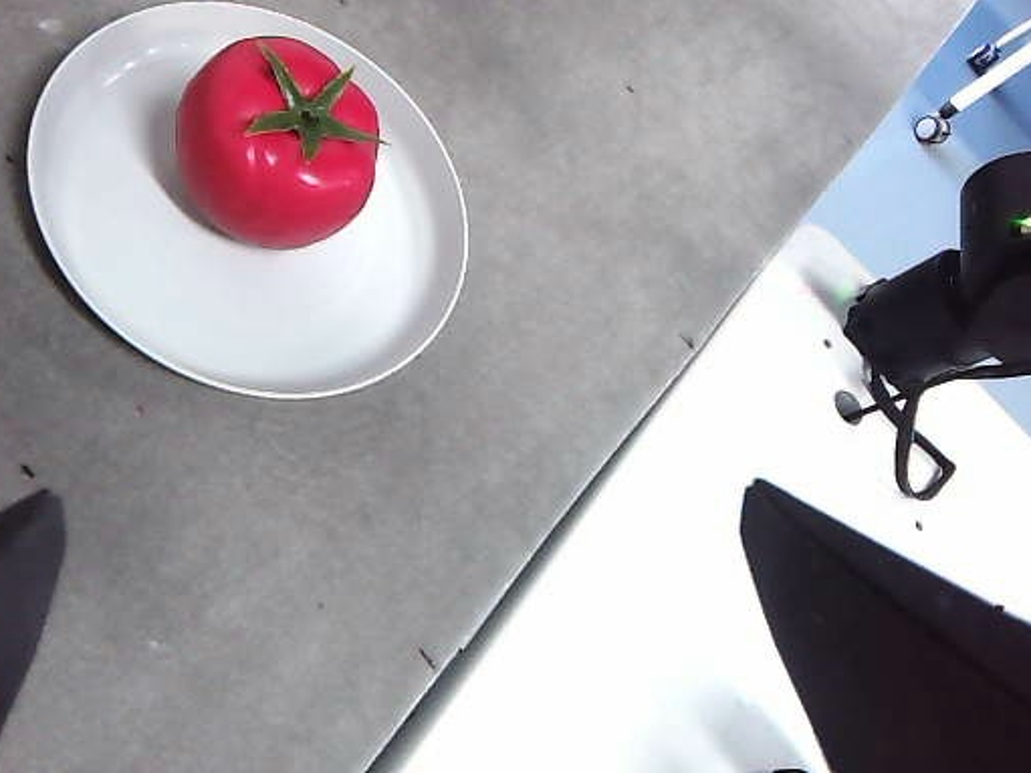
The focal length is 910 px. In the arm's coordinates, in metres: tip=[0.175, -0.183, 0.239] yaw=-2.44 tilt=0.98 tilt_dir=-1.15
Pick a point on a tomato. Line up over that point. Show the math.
Tomato: pixel (277, 128)
Where the gripper would land: (152, 723)
Error right in the picture ≈ 0.006 m
Error up in the picture ≈ 0.194 m
Picture right, in the arm's axes = (cos(yaw), sin(yaw)) = (cos(-2.44), sin(-2.44)) = (-0.764, -0.645)
Picture up, in the arm's axes = (-sin(yaw), cos(yaw)) = (0.645, -0.764)
Move = error right × picture right + error up × picture up = 0.006 × (-0.764, -0.645) + 0.194 × (0.645, -0.764) = (0.121, -0.152) m
Target = tip + move = (0.175, -0.183) + (0.121, -0.152) = (0.296, -0.335) m
Distance to move = √(0.121² + (-0.152)²) = 0.194 m
Already lined up (within 0.02 m)? 0.194 ≥ 0.02, so no
